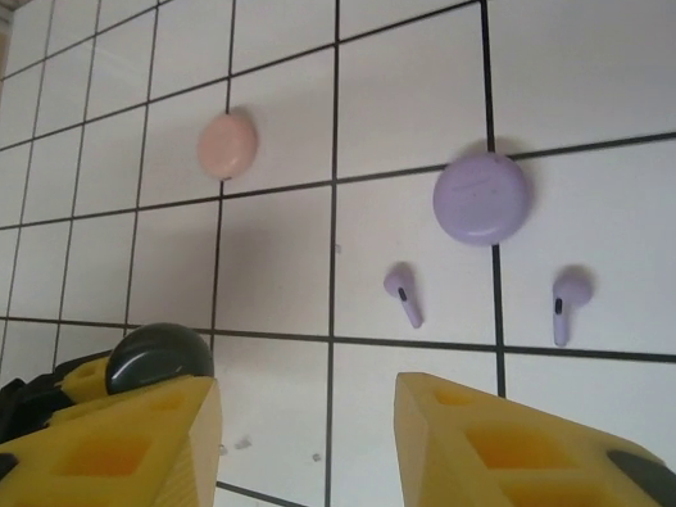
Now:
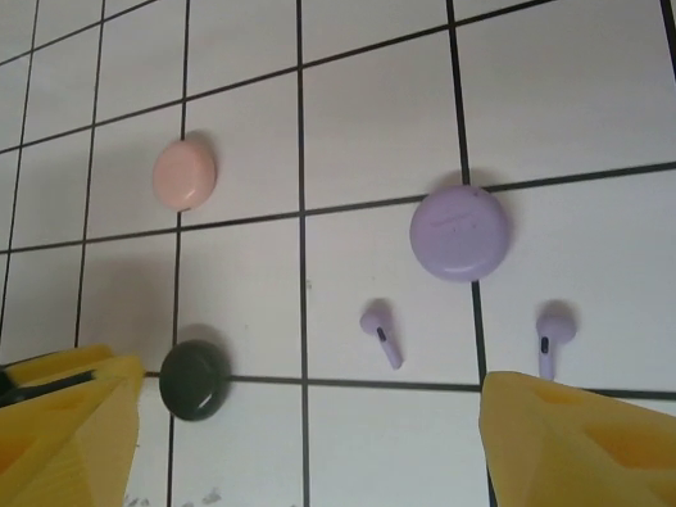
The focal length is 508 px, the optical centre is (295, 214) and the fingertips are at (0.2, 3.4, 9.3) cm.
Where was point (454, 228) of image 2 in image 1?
[474, 194]
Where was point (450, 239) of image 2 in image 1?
[470, 204]
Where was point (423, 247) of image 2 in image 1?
[445, 212]
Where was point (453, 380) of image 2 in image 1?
[467, 340]
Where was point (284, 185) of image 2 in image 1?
[318, 155]
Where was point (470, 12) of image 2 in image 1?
out of view
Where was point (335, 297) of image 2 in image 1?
[362, 260]
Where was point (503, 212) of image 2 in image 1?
[524, 178]
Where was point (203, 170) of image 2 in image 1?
[244, 141]
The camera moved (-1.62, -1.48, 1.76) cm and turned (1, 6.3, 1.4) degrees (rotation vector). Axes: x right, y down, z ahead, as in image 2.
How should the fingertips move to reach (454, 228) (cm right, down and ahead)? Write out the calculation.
In image 1: (474, 194)
Lens distortion: small
With the camera's turn undone = (474, 194) rotated by (-1, -6.3, -1.4) degrees = (413, 200)
Disparity in x = 413 − 454 = -41 px
Pixels from centre = 413 − 295 = 118 px
Depth = (focal length × move right − pixels from centre × move ahead) ÷ disparity = (508 × (-1.62) − 118 × 1.76) ÷ (-41) = (-822.96 − 207.68) ÷ (-41) = -1030.64 ÷ (-41) = 25.1 cm
Right of the camera = (x − centre x) × depth ÷ focal length = (454 − 295) × 25.1 ÷ 508 = 7.9 cm
Down from the camera = (y − centre y) × depth ÷ focal length = (228 − 214) × 25.1 ÷ 508 = 0.7 cm
From the fingertips = (right, down, depth) − fingertips = (7.9, 0.7, 25.1) − (0.2, 3.4, 9.3) = (7.7, -2.7, 15.8) cm
Between the fingers? no
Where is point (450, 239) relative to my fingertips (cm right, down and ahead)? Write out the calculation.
In image 1: (470, 204)
Lens distortion: small
With the camera's turn undone = (470, 204) rotated by (-1, -6.3, -1.4) degrees = (409, 210)
Disparity in x = 409 − 450 = -41 px
Pixels from centre = 409 − 295 = 114 px
Depth = (focal length × move right − pixels from centre × move ahead) ÷ disparity = (508 × (-1.62) − 114 × 1.76) ÷ (-41) = (-822.96 − 200.64) ÷ (-41) = -1023.6 ÷ (-41) = 25.0 cm
Right of the camera = (x − centre x) × depth ÷ focal length = (450 − 295) × 25.0 ÷ 508 = 7.6 cm
Down from the camera = (y − centre y) × depth ÷ focal length = (239 − 214) × 25.0 ÷ 508 = 1.2 cm
From the fingertips = (right, down, depth) − fingertips = (7.6, 1.2, 25.0) − (0.2, 3.4, 9.3) = (7.4, -2.2, 15.7) cm
Between the fingers? no
